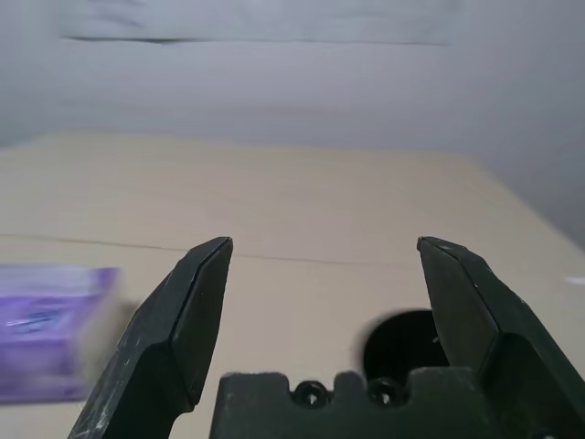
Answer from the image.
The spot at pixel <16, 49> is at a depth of 1010 millimetres.
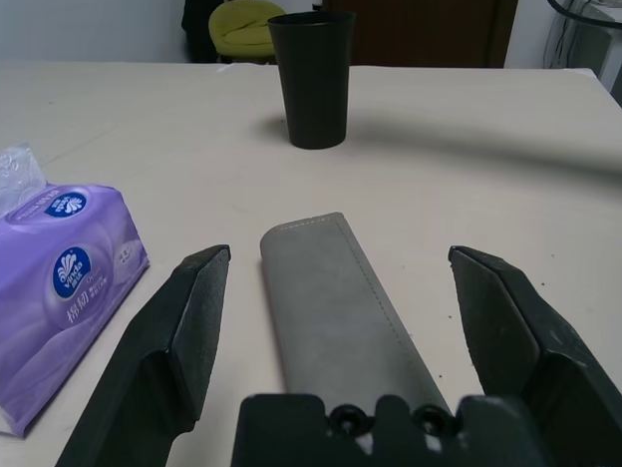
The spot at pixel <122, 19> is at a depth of 1618 millimetres.
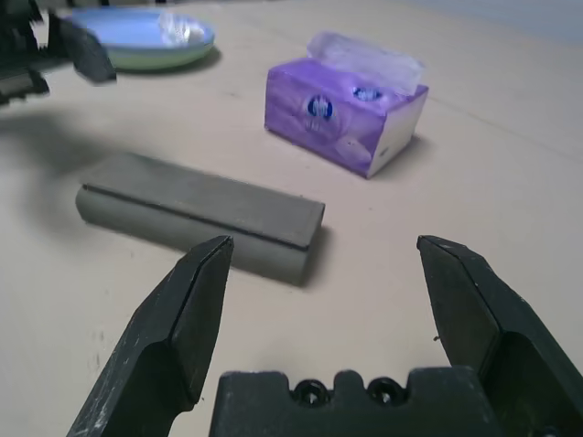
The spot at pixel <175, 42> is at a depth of 445 millimetres.
